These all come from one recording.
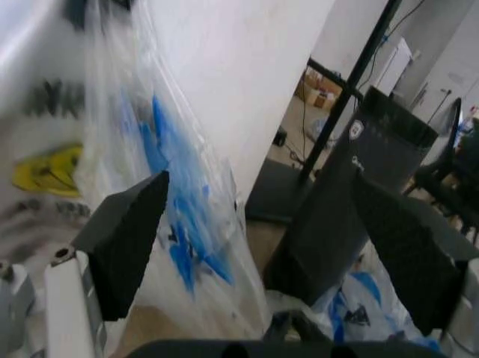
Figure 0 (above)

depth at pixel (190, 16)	37.4 cm
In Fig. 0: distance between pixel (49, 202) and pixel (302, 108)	304.5 cm
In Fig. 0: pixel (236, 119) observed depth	56.4 cm
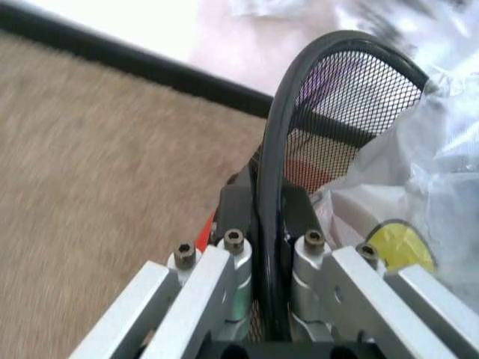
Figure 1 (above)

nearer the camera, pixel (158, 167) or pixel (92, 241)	pixel (92, 241)
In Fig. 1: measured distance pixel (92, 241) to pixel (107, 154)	9.9 cm
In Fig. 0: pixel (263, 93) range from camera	58.1 cm
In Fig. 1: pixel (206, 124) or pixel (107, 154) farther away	pixel (206, 124)
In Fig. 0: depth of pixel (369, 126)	66.7 cm
